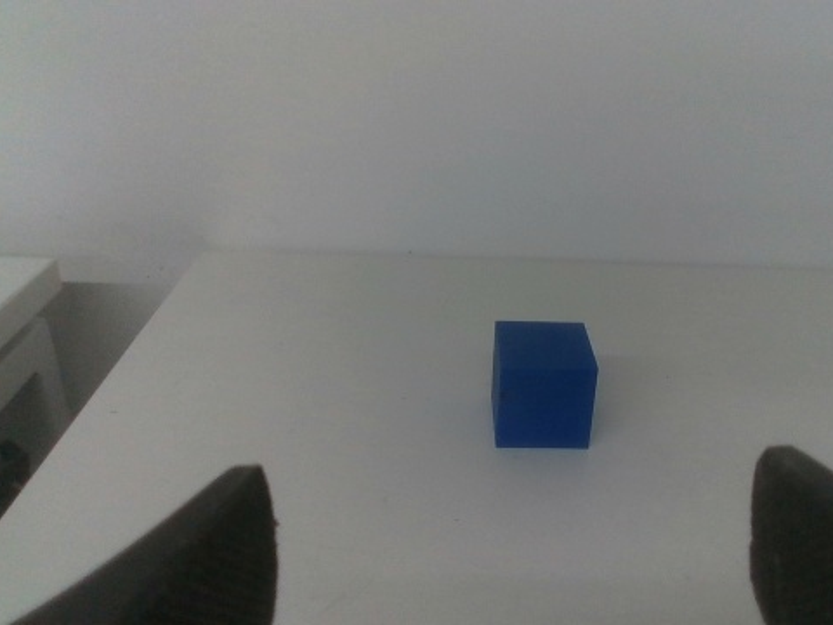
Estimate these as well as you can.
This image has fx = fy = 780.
Query: Tell me how far into the scene the blue cube @ (547, 367) sits, measured from the camera. (in inches) Roughly is fine. Return JSON.
Result: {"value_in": 15}
Query: How wide is the blue cube @ (547, 367), so I know how far to open the claw? (in inches) Roughly is fine. Return JSON.
Result: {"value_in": 2}
